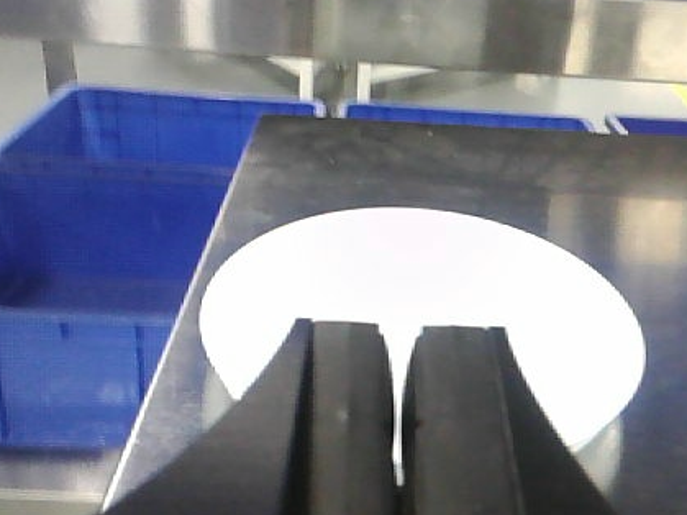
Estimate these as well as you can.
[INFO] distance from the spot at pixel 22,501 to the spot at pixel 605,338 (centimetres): 63.8
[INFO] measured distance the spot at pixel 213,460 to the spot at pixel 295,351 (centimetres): 2.4
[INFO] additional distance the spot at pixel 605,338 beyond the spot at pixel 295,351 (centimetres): 23.9
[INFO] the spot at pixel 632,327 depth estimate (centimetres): 33.7
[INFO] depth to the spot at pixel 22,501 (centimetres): 79.6
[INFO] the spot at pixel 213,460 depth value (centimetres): 8.3
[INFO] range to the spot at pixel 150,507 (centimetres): 7.4
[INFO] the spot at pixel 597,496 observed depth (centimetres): 8.0
